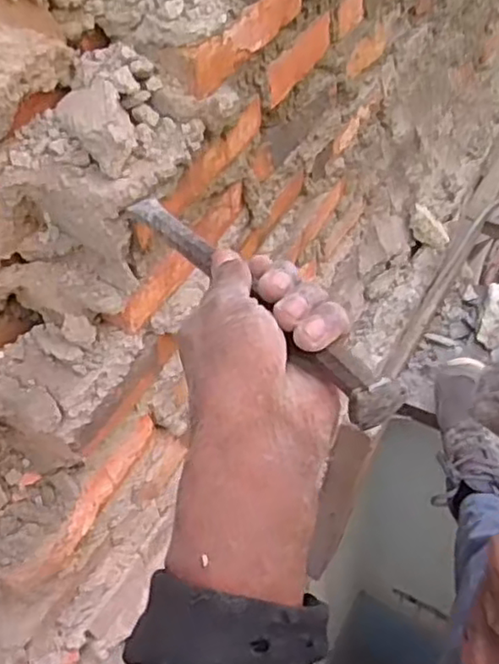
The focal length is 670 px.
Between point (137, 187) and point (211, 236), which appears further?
point (211, 236)

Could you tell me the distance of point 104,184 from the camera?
48.5 cm

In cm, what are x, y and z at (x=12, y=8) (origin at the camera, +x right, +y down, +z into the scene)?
(-15.7, -21.6, 45.1)

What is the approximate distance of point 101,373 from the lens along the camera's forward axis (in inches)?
21.37

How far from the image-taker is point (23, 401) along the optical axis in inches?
20.58

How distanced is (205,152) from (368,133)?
14.45 inches

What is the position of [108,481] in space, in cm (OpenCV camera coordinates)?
(-12.3, 13.1, 59.9)

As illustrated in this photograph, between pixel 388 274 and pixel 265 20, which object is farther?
pixel 388 274

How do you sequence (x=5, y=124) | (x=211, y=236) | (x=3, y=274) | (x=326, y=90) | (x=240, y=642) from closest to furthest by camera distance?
(x=240, y=642) < (x=5, y=124) < (x=3, y=274) < (x=211, y=236) < (x=326, y=90)

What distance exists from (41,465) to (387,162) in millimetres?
629

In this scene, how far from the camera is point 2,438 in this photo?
577 millimetres

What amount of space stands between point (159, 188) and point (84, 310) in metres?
0.12

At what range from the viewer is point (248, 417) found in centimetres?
29.3

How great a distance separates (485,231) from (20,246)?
1082 millimetres

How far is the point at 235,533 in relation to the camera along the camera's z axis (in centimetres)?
28.3

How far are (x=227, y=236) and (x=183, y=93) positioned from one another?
6.35 inches

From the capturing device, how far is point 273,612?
0.27m

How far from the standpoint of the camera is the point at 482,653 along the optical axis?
10.84 inches

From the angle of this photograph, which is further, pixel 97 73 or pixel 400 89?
pixel 400 89

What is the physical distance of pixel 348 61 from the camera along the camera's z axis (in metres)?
0.74

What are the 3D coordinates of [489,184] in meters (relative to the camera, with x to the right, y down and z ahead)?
(0.496, -0.306, 1.366)

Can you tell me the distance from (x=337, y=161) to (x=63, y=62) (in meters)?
0.38

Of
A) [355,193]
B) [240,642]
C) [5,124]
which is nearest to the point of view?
[240,642]
